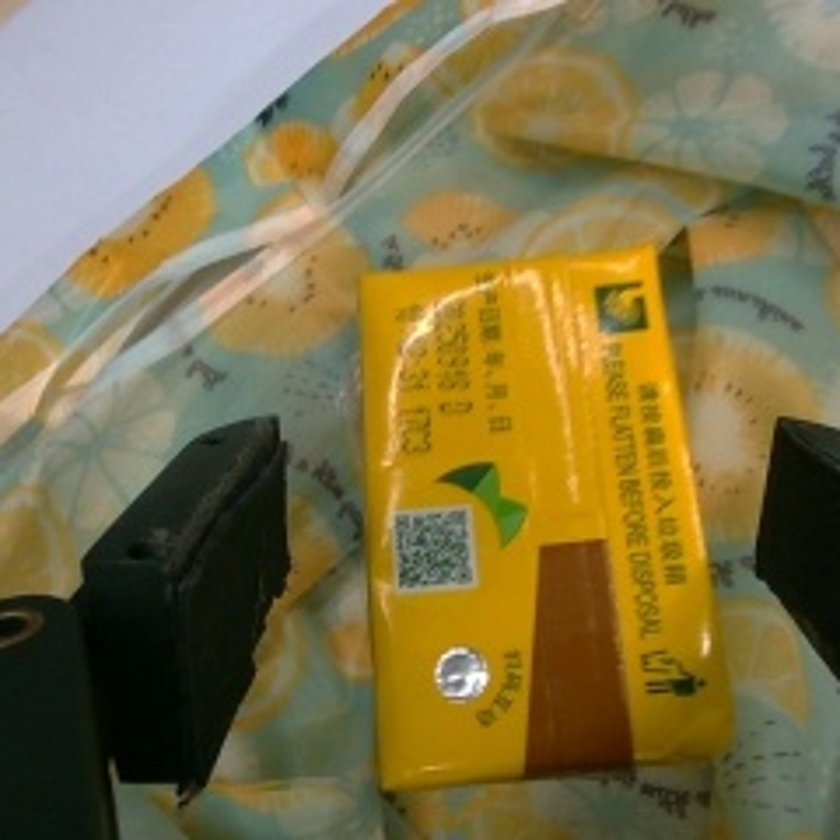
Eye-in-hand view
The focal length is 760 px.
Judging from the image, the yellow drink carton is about 63 mm long.
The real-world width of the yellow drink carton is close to 39 mm.
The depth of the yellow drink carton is 90 mm.
